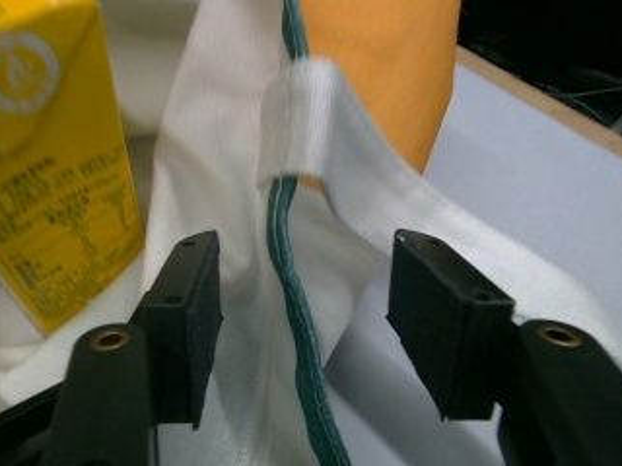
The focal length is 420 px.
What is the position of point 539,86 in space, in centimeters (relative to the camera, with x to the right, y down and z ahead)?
(81.8, -53.0, 160.4)

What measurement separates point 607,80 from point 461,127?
5.668ft

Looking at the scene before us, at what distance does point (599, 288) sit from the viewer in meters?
0.201

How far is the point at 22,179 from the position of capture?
0.083m

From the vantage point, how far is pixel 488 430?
0.151m

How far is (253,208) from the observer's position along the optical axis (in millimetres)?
114

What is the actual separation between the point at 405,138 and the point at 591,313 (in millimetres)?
75

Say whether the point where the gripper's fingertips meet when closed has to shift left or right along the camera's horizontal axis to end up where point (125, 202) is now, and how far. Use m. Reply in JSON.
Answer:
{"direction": "left", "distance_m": 0.049}

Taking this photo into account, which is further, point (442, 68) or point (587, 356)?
point (442, 68)

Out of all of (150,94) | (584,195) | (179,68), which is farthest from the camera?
(584,195)

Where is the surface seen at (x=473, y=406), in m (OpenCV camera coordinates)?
(0.028, 0.031, 0.078)

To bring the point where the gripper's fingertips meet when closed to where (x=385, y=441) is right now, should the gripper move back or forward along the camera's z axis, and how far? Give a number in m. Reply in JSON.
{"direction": "forward", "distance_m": 0.028}

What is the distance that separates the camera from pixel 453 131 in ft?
0.831

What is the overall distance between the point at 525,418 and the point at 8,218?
10.4 centimetres

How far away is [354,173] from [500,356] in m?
0.052

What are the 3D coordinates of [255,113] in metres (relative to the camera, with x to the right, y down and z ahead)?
(-0.016, -0.035, 0.123)

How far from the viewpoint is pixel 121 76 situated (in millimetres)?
148

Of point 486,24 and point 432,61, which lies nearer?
point 432,61

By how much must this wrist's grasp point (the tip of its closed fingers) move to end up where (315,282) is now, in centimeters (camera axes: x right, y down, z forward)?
(0.4, 0.8, 1.1)

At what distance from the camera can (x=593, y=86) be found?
1618mm

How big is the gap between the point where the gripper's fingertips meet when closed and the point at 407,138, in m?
0.062

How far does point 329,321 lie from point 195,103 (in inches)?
3.00

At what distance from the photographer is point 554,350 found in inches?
2.58

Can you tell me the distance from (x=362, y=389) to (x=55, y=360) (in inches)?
3.87

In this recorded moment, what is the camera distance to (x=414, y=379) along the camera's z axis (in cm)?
15.6

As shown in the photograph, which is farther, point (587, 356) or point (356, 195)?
point (356, 195)

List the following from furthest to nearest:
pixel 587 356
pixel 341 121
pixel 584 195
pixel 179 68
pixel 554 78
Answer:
pixel 554 78, pixel 584 195, pixel 179 68, pixel 341 121, pixel 587 356
